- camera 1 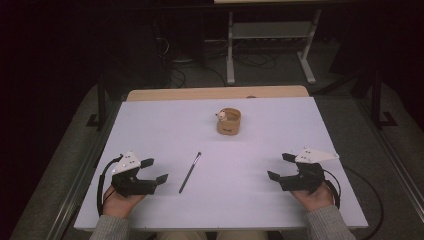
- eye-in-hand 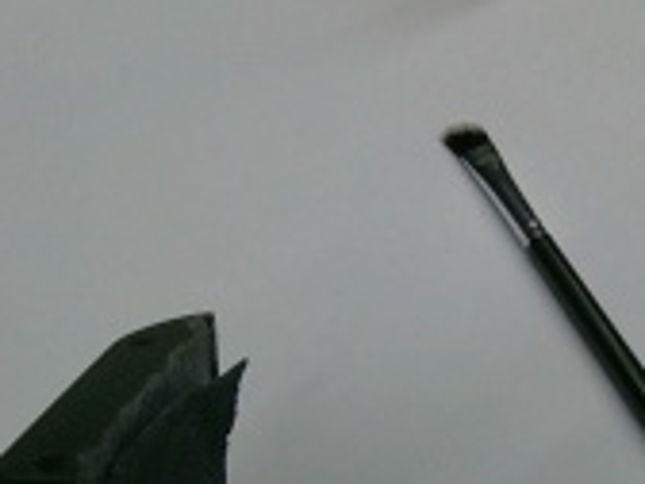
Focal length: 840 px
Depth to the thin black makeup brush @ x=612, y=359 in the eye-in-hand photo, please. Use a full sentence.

The scene depth at the thin black makeup brush @ x=612, y=359 in the eye-in-hand photo is 19.4 cm.

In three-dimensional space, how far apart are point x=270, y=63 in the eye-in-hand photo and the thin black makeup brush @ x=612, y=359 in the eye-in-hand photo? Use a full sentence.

A straight line from point x=270, y=63 in the eye-in-hand photo to the thin black makeup brush @ x=612, y=359 in the eye-in-hand photo would be 15.5 cm long.

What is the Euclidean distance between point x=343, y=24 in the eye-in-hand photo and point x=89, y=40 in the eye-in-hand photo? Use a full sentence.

A straight line from point x=343, y=24 in the eye-in-hand photo to point x=89, y=40 in the eye-in-hand photo would be 8.6 cm long.

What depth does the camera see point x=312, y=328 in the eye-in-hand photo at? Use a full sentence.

The range from the camera to point x=312, y=328 in the eye-in-hand photo is 21.0 cm.

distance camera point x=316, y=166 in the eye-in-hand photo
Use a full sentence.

The range from the camera to point x=316, y=166 in the eye-in-hand photo is 25.1 cm.

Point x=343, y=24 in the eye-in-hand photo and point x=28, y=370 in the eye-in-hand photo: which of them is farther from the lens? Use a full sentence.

Looking at point x=343, y=24 in the eye-in-hand photo and point x=28, y=370 in the eye-in-hand photo, the one further back is point x=343, y=24 in the eye-in-hand photo.

